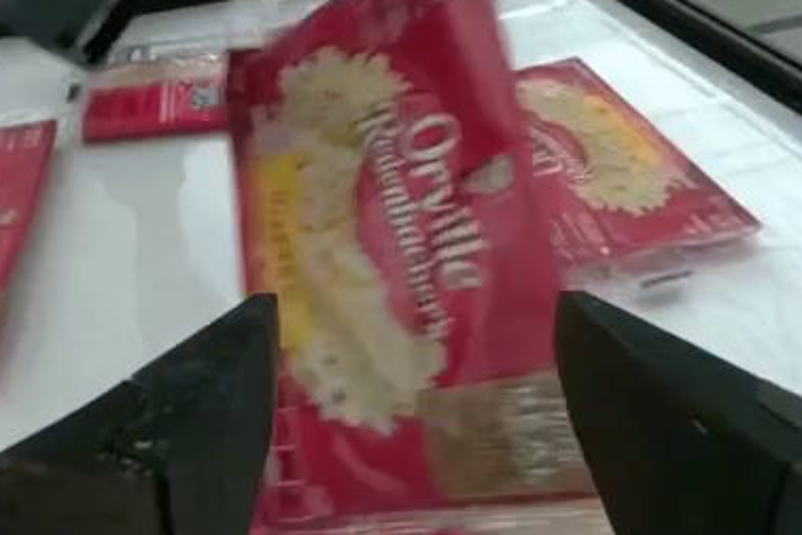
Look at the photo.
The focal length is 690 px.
What's the depth to the packet seen at x=635, y=206? (in inches) No need to be exact. Answer in a sentence.

Looking through the camera, the packet seen at x=635, y=206 is about 12 inches away.

My fingers vs the packet seen at x=635, y=206: how far apart, left to right? (in inches) No need to be exact. Answer in a sentence.

Lining my fingers up with the packet seen at x=635, y=206 takes a sideways move of 5 inches right.

Is the separation between the red popcorn bag seen at x=395, y=230 and the tool tip below 4.9 inches?

Yep

